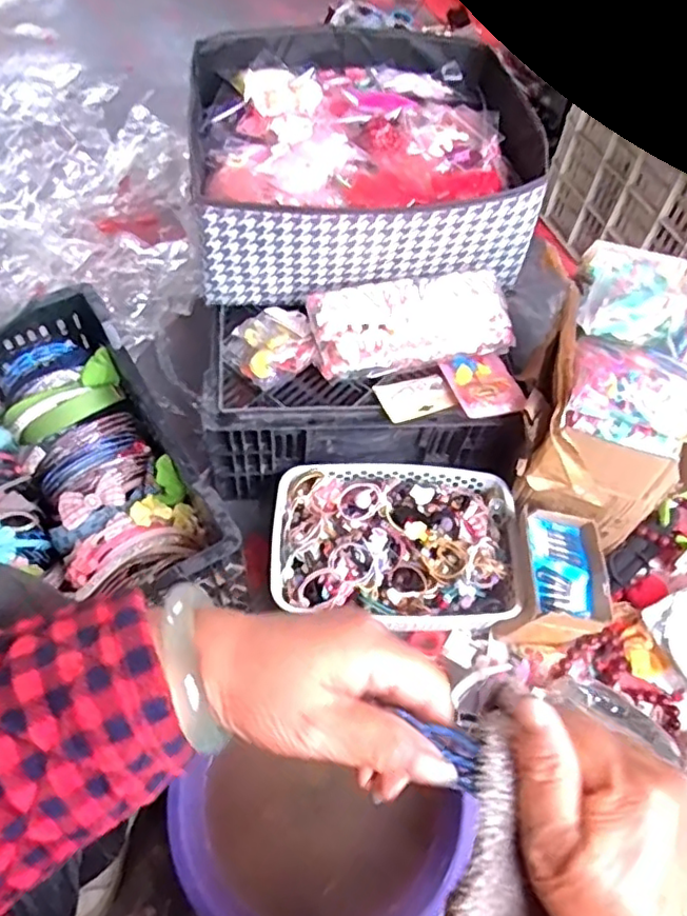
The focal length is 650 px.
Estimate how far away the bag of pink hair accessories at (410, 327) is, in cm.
76.8
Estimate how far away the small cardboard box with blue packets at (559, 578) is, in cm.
78.1
